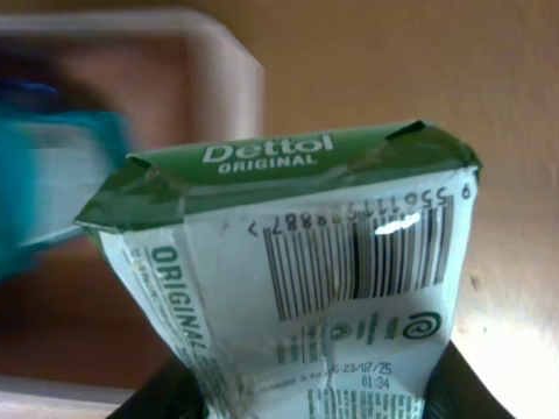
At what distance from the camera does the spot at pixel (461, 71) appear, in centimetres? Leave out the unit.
24.1
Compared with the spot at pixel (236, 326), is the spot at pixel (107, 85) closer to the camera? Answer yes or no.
No.
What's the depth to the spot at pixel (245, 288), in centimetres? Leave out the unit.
5.8
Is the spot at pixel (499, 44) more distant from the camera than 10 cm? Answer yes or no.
Yes.
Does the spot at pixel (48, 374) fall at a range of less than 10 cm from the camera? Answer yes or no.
No.
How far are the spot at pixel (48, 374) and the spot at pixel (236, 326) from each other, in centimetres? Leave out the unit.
23.0
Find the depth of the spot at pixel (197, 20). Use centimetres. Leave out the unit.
25.9
